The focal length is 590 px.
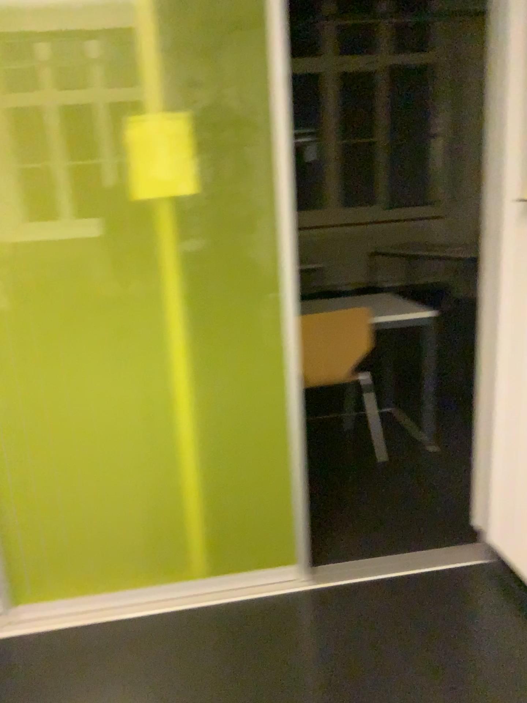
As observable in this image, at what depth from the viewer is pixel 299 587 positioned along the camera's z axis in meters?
2.08

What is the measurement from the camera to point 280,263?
1.83 m

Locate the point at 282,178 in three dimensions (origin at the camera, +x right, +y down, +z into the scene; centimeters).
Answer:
(6, -50, 179)

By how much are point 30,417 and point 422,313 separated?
1882mm

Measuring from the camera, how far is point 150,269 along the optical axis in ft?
5.94

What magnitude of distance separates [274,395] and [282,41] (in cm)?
107

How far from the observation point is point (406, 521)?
2.43m

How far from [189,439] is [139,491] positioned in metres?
0.25

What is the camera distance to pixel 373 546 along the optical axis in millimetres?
2279

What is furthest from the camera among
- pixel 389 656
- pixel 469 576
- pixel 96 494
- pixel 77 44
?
pixel 469 576

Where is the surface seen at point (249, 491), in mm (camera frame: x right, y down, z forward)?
(-43, 512, 2039)

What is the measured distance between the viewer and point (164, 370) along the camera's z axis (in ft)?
6.21

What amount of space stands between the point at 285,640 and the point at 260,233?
50.0 inches

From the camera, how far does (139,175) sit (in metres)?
1.74

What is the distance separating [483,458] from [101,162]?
189cm

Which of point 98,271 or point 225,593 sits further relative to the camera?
point 225,593

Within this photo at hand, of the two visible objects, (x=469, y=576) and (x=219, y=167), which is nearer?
(x=219, y=167)

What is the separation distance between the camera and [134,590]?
2.05 meters

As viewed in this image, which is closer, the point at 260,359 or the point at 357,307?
the point at 260,359

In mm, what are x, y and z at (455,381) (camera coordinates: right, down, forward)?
(1293, 254, 3938)

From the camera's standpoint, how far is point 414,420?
343 cm

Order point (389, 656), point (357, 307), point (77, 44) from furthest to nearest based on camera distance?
point (357, 307) > point (389, 656) > point (77, 44)

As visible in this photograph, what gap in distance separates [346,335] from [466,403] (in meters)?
1.25
